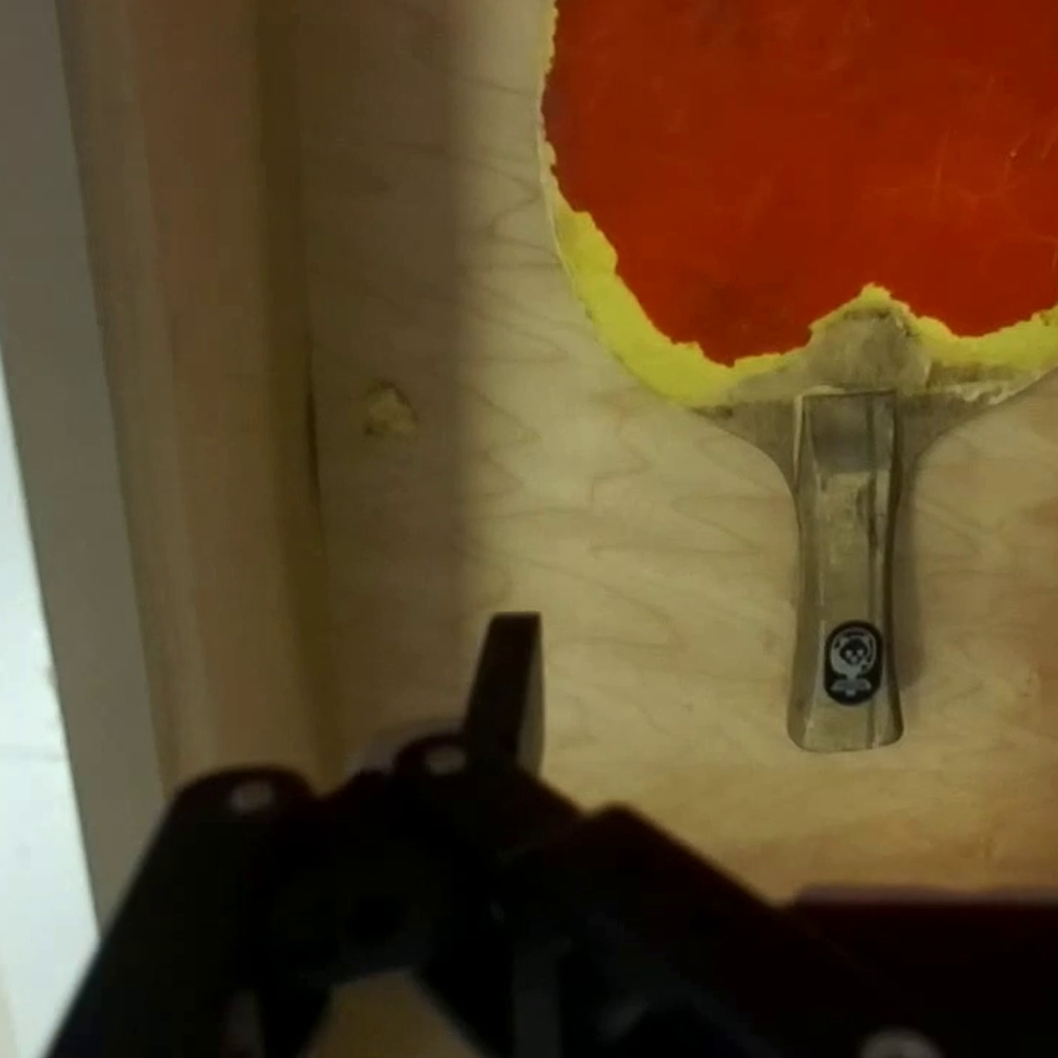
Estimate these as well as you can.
Input: Along the viewing direction, how far away is the paddle? No need to be exact. Tell me briefly.
Output: Roughly 27 cm from the viewpoint.
Input: Does the handle surpass 1.1 cm in width? Write 1 for yes and 0 for no.
Output: 1
Input: Can you tell how far the handle is from the camera? No need to be exact. Tell me briefly.
Output: 29 cm.
